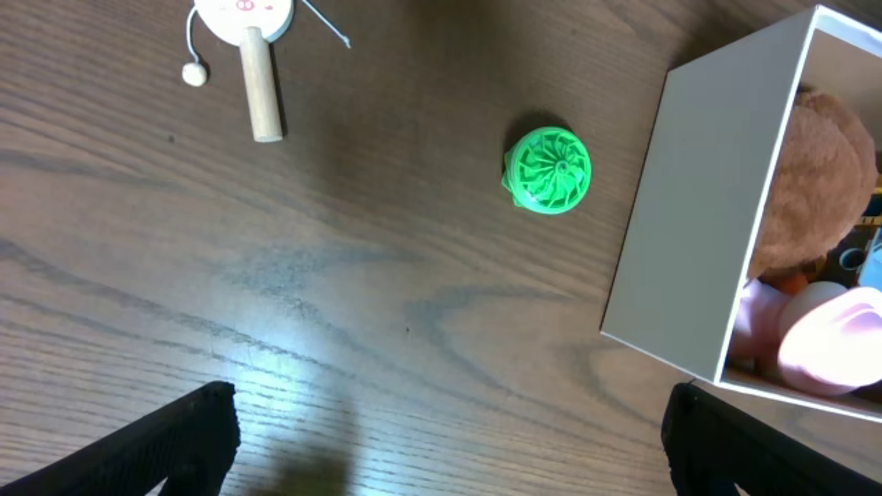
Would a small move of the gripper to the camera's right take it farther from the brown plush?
no
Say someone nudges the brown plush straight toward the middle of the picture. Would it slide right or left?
left
